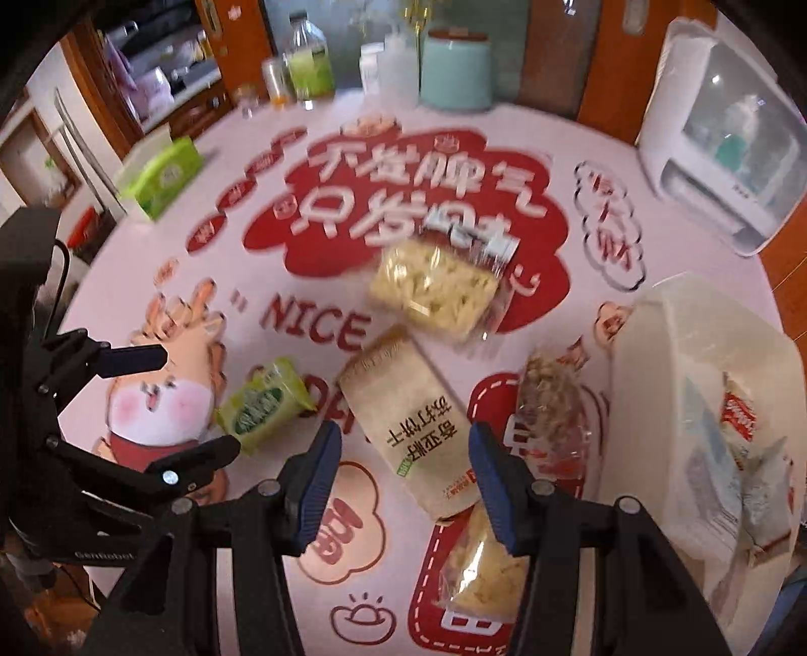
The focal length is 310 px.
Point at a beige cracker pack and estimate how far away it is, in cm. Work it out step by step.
Position in the image: (411, 429)
Edges: (380, 454), (454, 400)
Span in pixels = sqrt((454 - 380)^2 + (454 - 400)^2) = 92 px
Physical span ≈ 5.7 cm
Depth = focal length * physical span / span in pixels = 310 * 5.7 / 92 = 19.2 cm
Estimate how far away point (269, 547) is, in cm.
5.6
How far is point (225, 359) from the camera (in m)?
0.221
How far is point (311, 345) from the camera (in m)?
0.222
